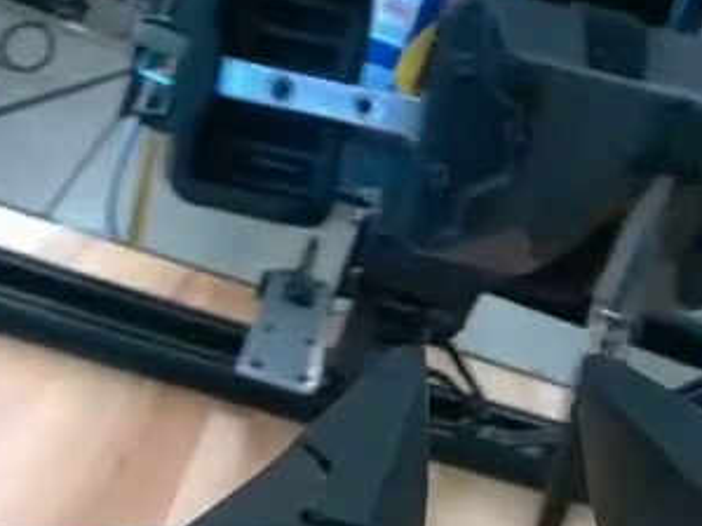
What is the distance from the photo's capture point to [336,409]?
0.084 meters

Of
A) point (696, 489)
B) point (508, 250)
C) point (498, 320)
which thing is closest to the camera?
point (696, 489)

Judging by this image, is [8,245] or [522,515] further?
[8,245]

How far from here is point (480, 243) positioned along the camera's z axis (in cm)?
15.4

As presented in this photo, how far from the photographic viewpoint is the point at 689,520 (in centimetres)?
6.8

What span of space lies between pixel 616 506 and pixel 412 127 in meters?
0.104

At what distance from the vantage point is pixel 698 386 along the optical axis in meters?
0.482

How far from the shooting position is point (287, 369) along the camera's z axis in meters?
0.492

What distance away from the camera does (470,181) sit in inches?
6.07

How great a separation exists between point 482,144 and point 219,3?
6.7cm

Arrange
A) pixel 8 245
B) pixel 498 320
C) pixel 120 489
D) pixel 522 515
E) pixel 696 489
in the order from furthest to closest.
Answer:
pixel 498 320 → pixel 8 245 → pixel 522 515 → pixel 120 489 → pixel 696 489

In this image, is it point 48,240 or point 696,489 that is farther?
point 48,240

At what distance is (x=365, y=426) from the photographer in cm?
8.0

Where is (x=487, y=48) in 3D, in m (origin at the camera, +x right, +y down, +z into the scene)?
(0.028, -0.043, 0.150)

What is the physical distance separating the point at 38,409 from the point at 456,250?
32.8 centimetres

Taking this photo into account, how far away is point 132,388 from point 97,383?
19mm

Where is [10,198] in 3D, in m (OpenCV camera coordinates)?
(-1.107, -0.214, 2.652)

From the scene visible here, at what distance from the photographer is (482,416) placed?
0.513 metres

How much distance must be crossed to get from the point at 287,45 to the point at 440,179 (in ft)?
0.172

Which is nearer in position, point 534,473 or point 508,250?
point 508,250

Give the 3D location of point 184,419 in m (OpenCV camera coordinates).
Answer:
(-0.093, 0.089, 0.451)

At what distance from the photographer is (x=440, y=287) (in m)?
0.450

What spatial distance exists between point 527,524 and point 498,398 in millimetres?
127
